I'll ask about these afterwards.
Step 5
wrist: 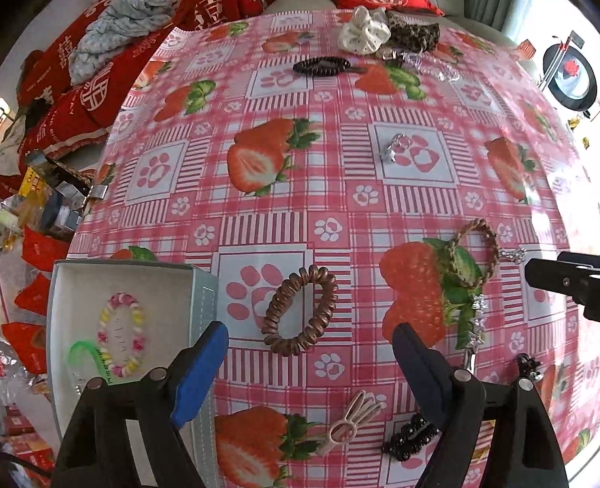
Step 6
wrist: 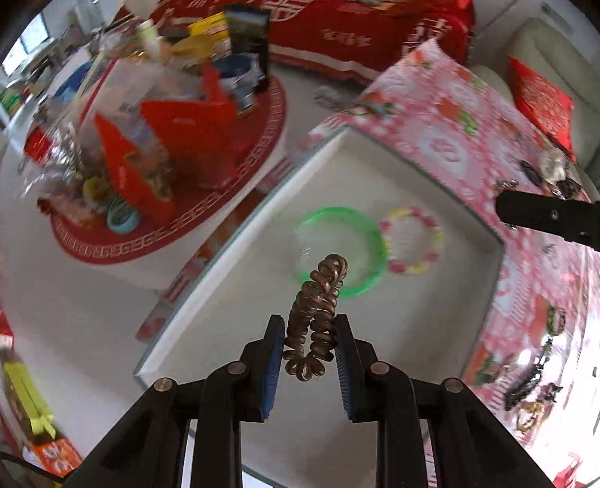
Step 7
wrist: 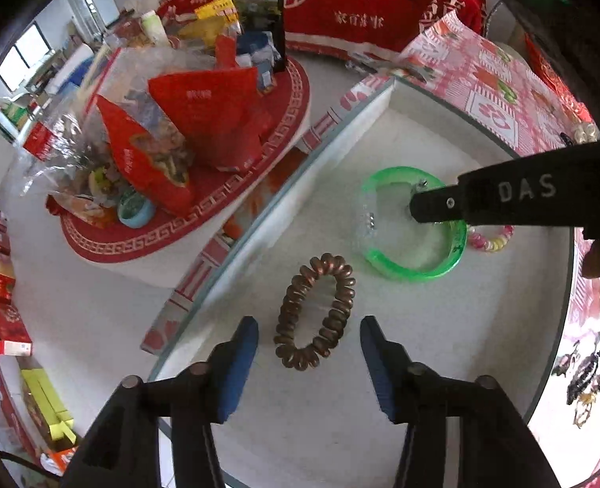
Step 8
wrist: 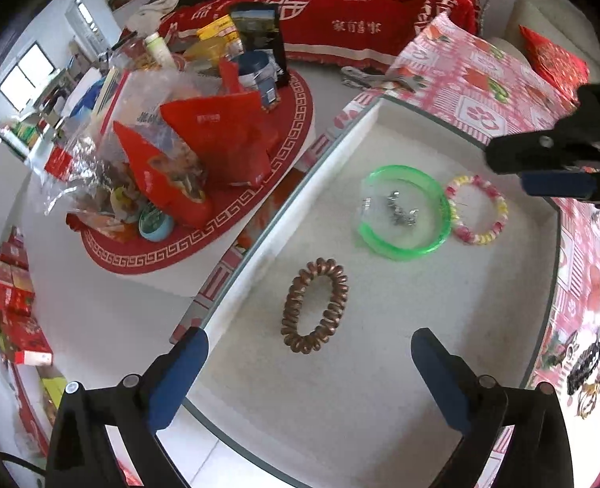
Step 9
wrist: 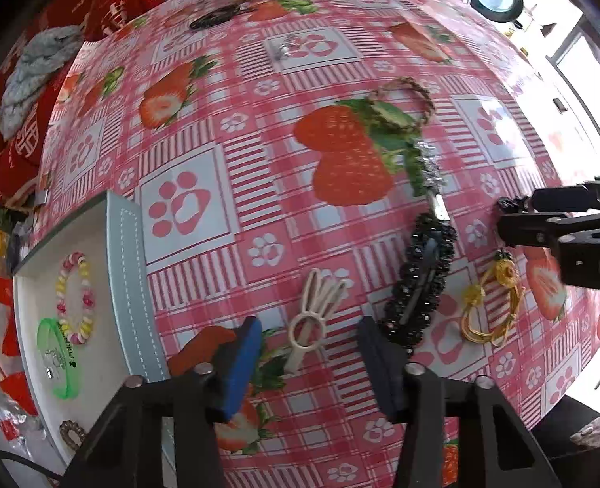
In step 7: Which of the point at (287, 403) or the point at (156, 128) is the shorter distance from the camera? the point at (287, 403)
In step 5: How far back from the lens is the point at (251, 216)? around 19 cm
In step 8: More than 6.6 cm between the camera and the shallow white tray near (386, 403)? yes
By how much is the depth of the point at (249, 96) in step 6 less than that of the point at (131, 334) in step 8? 27 cm
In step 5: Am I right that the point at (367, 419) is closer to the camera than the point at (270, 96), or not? yes
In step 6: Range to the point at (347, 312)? around 19 cm
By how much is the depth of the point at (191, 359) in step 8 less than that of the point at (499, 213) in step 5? 8 cm
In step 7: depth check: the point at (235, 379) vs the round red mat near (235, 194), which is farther the round red mat near (235, 194)
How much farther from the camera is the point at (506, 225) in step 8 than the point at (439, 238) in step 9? 4 cm
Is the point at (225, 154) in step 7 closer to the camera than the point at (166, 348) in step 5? no
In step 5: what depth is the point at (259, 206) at around 19 cm
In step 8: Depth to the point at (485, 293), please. around 15 cm
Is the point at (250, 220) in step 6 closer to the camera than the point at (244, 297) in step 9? no
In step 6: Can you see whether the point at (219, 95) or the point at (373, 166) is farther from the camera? the point at (219, 95)
